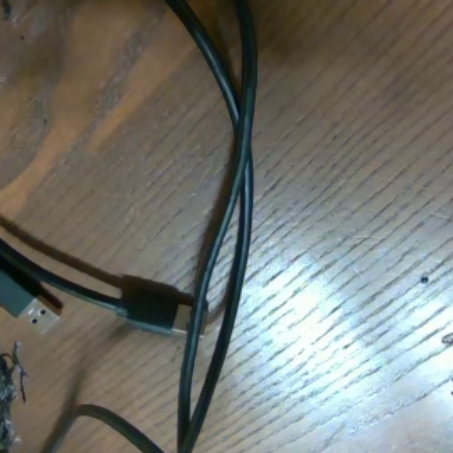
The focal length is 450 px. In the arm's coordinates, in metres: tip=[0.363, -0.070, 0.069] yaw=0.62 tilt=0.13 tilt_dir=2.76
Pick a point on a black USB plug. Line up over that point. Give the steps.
Black USB plug: pixel (21, 298)
Spot straight below the gripper: (240, 252)
Error right in the picture ≈ -0.087 m
Error up in the picture ≈ -0.022 m
Picture right, in the arm's axes = (cos(yaw), sin(yaw)) = (cos(0.62), sin(0.62)) = (0.814, 0.581)
Picture up, in the arm's axes = (-sin(yaw), cos(yaw)) = (-0.581, 0.814)
Move = error right × picture right + error up × picture up = -0.087 × (0.814, 0.581) + (-0.022) × (-0.581, 0.814) = (-0.058, -0.068) m
New position = tip + move = (0.363, -0.070) + (-0.058, -0.068) = (0.305, -0.138) m
Distance to move = √((-0.058)² + (-0.068)²) = 0.089 m
Lined up before the move (within 0.02 m)? 0.089 ≥ 0.02, so no
